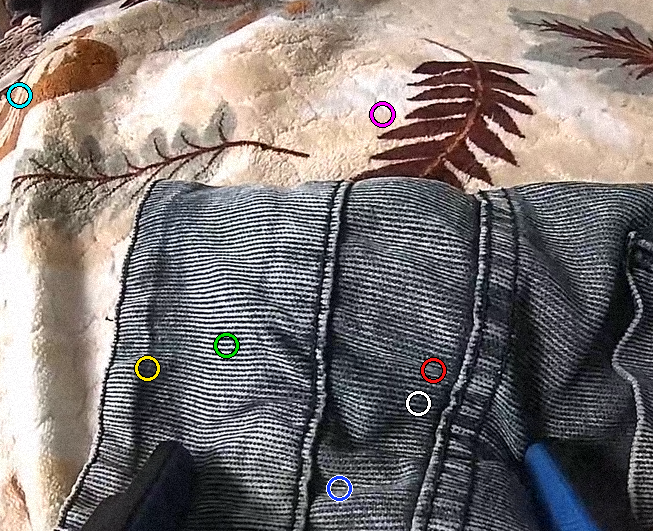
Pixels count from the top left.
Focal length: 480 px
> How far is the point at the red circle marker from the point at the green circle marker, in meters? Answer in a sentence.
The Euclidean distance from the point at the red circle marker to the point at the green circle marker measures 0.050 m.
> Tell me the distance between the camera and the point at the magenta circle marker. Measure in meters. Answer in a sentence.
The point at the magenta circle marker appears at a camera distance of 0.209 m.
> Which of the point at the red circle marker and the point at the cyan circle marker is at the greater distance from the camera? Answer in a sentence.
Of the point at the red circle marker and the point at the cyan circle marker, the one farther from the camera is the point at the cyan circle marker.
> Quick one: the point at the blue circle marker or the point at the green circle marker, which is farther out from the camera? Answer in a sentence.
In this photo, of the point at the green circle marker and the point at the blue circle marker, the more distant one is the point at the green circle marker.
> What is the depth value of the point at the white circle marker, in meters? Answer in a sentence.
From the lens, the point at the white circle marker is about 0.099 m away.
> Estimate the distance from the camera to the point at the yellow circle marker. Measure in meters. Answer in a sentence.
In this image, the depth of the point at the yellow circle marker is roughly 0.115 m.
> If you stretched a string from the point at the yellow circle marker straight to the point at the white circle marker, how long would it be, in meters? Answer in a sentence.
The straight-line distance between the point at the yellow circle marker and the point at the white circle marker is 0.069 m.
